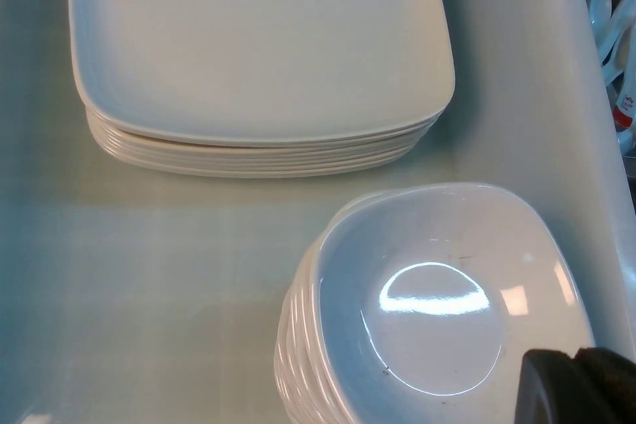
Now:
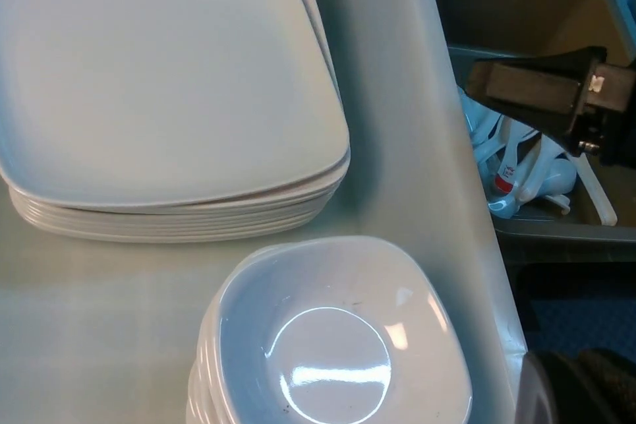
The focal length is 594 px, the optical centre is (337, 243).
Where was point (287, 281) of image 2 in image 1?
[390, 232]
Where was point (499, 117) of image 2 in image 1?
[616, 37]
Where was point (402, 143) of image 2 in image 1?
[514, 70]
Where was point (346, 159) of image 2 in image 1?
[449, 88]
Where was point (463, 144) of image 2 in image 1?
[594, 73]
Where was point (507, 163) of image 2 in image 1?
[626, 93]
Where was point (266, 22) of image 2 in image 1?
out of view
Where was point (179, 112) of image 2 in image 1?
[265, 31]
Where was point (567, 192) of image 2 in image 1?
out of view
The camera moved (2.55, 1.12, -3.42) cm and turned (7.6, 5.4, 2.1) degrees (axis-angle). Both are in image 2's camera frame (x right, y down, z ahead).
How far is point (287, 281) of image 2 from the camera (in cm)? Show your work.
Match in image 1: (390, 232)
Lens distortion: small
With the camera's turn undone = (390, 232) rotated by (-7.6, -5.4, -2.1) degrees = (335, 310)
Parallax in x = 335 - 287 = 48 px
Pixels from centre = 335 - 337 = -2 px
Depth = (focal length * move right - pixels from centre * move ahead) / parallax = (594 * 2.55 - (-2) * (-3.42)) / 48 = (1514.7 - 6.84) / 48 = 1507.86 / 48 = 31.4 cm
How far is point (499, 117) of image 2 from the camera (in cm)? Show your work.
Match in image 1: (616, 37)
Lens distortion: small
With the camera's turn undone = (616, 37) rotated by (-7.6, -5.4, -2.1) degrees = (536, 119)
Parallax in x = 536 - 499 = 37 px
Pixels from centre = 536 - 337 = 199 px
Depth = (focal length * move right - pixels from centre * move ahead) / parallax = (594 * 2.55 - 199 * (-3.42)) / 37 = (1514.7 - (-680.58)) / 37 = 2195.28 / 37 = 59.3 cm
